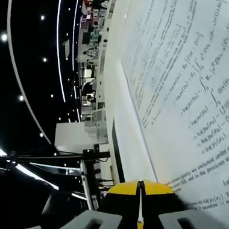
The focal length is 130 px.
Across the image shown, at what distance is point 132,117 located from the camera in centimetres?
16.4

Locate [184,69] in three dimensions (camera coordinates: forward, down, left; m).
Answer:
(0.058, -0.025, -0.036)

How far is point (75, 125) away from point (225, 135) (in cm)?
491.7

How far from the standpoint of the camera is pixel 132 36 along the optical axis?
6.12 inches

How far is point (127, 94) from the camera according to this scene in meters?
0.187

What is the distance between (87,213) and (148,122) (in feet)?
0.292

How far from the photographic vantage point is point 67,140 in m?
4.341

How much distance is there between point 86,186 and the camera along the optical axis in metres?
0.441

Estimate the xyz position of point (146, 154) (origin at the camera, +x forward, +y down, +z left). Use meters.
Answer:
(0.120, 0.040, -0.031)

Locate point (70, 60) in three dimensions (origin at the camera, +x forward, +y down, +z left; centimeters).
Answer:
(567.7, -266.4, 224.8)

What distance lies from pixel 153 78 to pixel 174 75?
0.030 m

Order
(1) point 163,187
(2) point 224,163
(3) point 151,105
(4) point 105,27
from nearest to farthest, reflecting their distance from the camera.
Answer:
(2) point 224,163 → (1) point 163,187 → (3) point 151,105 → (4) point 105,27

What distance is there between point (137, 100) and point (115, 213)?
0.375ft

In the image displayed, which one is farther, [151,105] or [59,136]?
[59,136]

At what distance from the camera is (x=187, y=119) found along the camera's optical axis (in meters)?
0.059

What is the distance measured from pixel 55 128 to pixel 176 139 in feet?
17.485

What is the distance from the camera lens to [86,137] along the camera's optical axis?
4377 millimetres

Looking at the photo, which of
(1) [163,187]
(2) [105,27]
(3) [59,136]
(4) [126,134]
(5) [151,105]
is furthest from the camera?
(3) [59,136]

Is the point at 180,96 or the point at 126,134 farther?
the point at 126,134

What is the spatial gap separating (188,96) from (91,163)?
1.957 feet

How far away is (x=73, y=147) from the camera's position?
174.29 inches

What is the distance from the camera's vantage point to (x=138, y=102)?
0.457 ft

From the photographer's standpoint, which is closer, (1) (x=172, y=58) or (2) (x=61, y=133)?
(1) (x=172, y=58)
